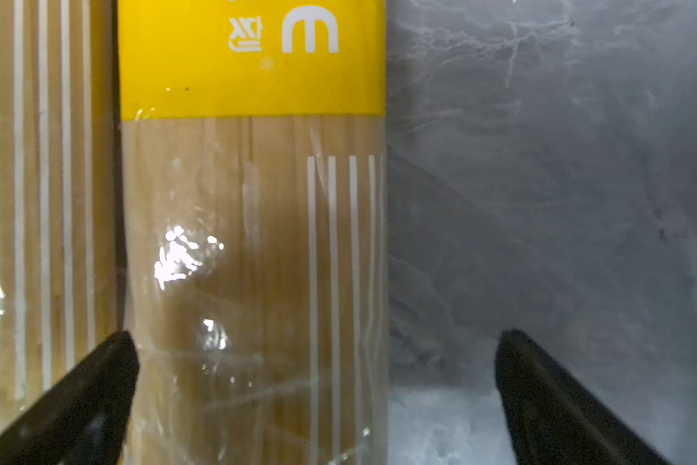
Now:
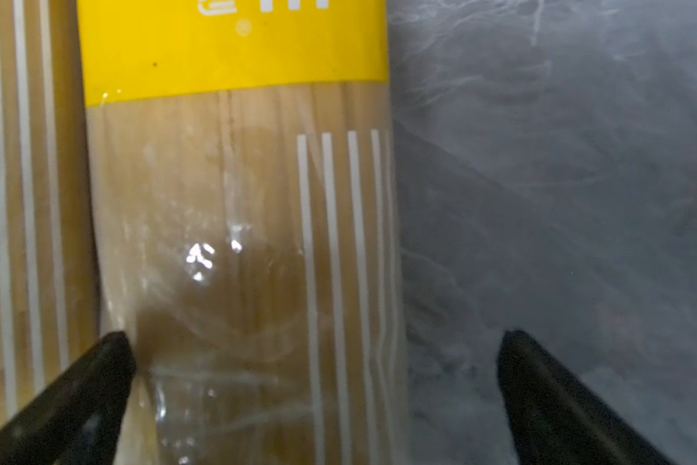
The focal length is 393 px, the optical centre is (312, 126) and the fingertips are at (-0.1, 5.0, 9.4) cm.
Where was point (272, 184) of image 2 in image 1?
[283, 196]
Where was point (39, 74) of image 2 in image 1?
[80, 89]
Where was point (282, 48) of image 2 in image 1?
[298, 84]
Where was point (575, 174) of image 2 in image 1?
[535, 198]
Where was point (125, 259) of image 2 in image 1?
[150, 254]
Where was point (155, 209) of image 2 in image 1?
[180, 212]
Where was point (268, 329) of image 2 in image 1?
[273, 316]
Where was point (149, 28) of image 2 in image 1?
[184, 58]
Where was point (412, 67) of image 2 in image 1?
[402, 98]
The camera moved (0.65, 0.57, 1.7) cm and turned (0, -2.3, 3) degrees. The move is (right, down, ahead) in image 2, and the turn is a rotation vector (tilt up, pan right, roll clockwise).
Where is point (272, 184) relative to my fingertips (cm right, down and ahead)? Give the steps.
Match in image 1: (283, 196)
Lens distortion: small
Corrected for the turn = (283, 196) rotated by (0, 2.3, -3) degrees = (303, 197)
Disparity in x = 303 - 272 = 31 px
Pixels from centre = 303 - 312 = -9 px
Depth = (focal length * move right - pixels from centre * move ahead) / disparity = (393 * 0.65 - (-9) * 1.7) / 31 = (255.45 - (-15.3)) / 31 = 270.75 / 31 = 8.7 cm
Right of the camera = (x - centre x) * depth / focal length = (272 - 312) * 8.7 / 393 = -0.9 cm
Down from the camera = (y - centre y) * depth / focal length = (184 - 126) * 8.7 / 393 = 1.3 cm
From the fingertips = (right, down, depth) - fingertips = (-0.9, 1.3, 8.7) - (-0.1, 5.0, 9.4) = (-0.8, -3.7, -0.7) cm
Between the fingers? no
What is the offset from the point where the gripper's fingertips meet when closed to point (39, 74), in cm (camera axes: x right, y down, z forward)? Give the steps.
Match in image 1: (80, 89)
Lens distortion: small
Corrected for the turn = (80, 89) rotated by (0, 2.3, -3) degrees = (99, 101)
Disparity in x = 99 - 39 = 60 px
Pixels from centre = 99 - 312 = -213 px
Depth = (focal length * move right - pixels from centre * move ahead) / disparity = (393 * 0.65 - (-213) * 1.7) / 60 = (255.45 - (-362.1)) / 60 = 617.55 / 60 = 10.3 cm
Right of the camera = (x - centre x) * depth / focal length = (39 - 312) * 10.3 / 393 = -7.2 cm
Down from the camera = (y - centre y) * depth / focal length = (74 - 126) * 10.3 / 393 = -1.4 cm
From the fingertips = (right, down, depth) - fingertips = (-7.2, -1.4, 10.3) - (-0.1, 5.0, 9.4) = (-7.1, -6.4, 0.9) cm
Between the fingers? no
